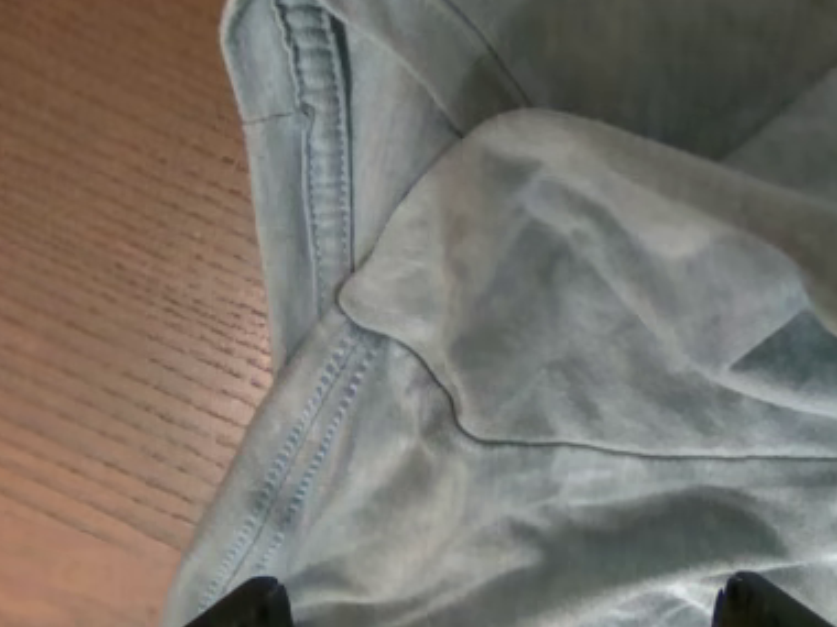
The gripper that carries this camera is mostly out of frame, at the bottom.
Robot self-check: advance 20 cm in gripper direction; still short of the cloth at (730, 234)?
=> No.
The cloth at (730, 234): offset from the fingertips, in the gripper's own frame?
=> 4.4 cm right, then 3.3 cm up, then 6.4 cm forward.
